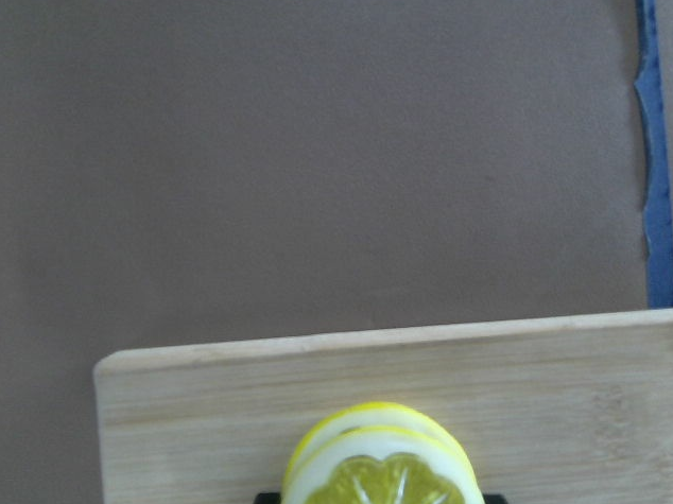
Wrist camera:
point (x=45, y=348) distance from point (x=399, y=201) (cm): 13
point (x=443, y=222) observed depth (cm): 17
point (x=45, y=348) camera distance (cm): 16
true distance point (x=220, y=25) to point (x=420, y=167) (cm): 8
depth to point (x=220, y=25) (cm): 16
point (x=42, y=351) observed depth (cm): 16
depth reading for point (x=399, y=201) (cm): 17
